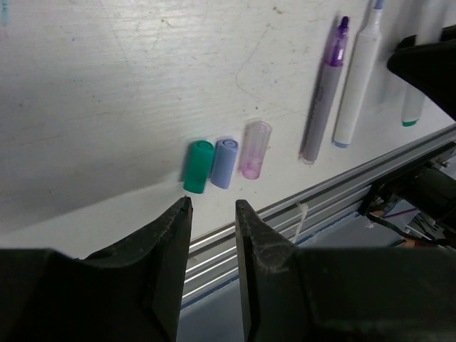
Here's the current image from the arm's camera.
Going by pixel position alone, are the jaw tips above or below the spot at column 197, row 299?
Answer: Above
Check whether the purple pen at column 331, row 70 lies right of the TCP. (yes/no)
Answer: Yes
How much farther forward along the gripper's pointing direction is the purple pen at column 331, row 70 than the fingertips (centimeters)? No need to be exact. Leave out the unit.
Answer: 7
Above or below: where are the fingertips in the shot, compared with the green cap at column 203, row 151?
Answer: Below
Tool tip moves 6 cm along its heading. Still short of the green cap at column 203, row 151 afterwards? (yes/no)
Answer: No
